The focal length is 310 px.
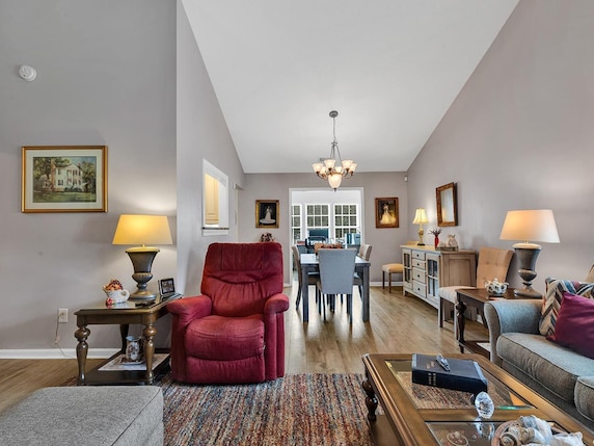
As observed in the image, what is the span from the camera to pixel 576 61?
8.17 ft

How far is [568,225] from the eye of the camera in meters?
2.58

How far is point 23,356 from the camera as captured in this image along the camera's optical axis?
2.79 meters

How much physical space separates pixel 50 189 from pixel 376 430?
3294 millimetres

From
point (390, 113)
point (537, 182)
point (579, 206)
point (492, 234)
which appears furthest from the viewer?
point (390, 113)

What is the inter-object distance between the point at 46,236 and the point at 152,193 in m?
1.06

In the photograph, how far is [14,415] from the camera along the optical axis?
112cm

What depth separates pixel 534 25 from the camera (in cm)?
291

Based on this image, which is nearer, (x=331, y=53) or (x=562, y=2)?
(x=562, y=2)

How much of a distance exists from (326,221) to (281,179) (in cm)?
238

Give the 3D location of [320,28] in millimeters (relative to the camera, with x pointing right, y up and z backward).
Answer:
(250, 2102, -3347)

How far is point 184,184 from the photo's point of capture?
3.04 metres

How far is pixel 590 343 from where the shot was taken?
1.73 metres

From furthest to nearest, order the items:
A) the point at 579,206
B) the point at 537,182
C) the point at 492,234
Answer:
the point at 492,234
the point at 537,182
the point at 579,206

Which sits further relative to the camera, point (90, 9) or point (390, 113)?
point (390, 113)

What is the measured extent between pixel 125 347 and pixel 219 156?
2687mm

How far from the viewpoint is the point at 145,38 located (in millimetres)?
2856

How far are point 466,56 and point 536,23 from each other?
0.87 m

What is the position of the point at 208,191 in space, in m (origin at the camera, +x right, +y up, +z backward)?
(-1.39, 0.48, -4.78)

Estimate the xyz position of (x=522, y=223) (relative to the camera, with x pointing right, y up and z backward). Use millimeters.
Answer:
(1809, 0, -2509)

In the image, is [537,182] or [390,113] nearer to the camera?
[537,182]

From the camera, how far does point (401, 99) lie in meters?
4.39

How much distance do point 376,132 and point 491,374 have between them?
4.25m
